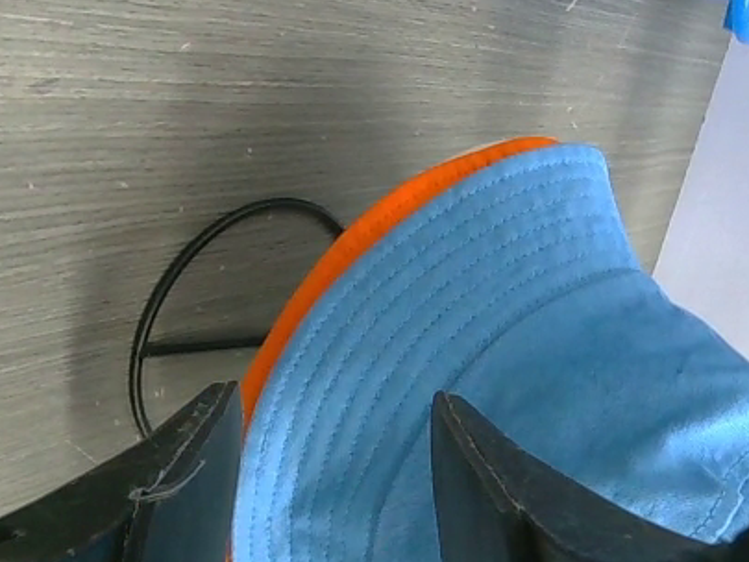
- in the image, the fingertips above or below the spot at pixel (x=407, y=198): Below.
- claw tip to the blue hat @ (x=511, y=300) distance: 103 millimeters.
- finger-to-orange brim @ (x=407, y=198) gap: 121 millimeters.
